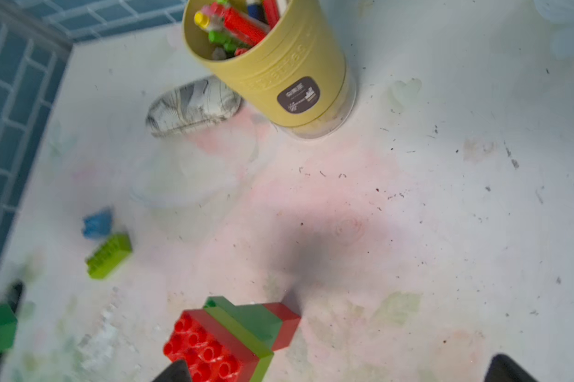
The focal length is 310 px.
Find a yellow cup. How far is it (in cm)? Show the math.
Location: (293, 75)
Edge pixels: (211, 70), (325, 18)
Span in pixels = sqrt((325 - 211)^2 + (70 - 18)^2) = 125 px
Physical span ≈ 10.8 cm
Depth = focal length * physical span / span in pixels = 310 * 10.8 / 125 = 26.8 cm
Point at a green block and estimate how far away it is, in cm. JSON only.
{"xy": [114, 250], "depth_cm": 44.2}
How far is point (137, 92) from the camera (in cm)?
55.0
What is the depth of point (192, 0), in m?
0.280
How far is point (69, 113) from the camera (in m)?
0.612
